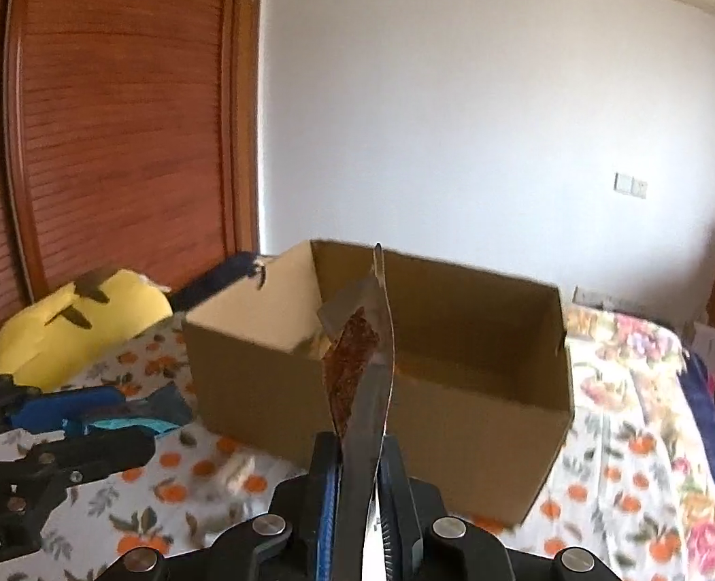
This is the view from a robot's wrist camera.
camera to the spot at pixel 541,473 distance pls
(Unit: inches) The camera is 9.7 inches from the spot at pixel 541,473.
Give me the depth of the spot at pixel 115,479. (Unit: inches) The spot at pixel 115,479 sits about 11.7 inches away.
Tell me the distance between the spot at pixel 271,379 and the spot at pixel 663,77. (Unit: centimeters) Just about 211.2 centimeters.
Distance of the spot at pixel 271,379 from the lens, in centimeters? 30.2 centimeters.
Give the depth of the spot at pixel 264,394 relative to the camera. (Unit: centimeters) The camera is 31.3 centimeters from the spot at pixel 264,394.
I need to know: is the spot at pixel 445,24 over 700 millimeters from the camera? yes
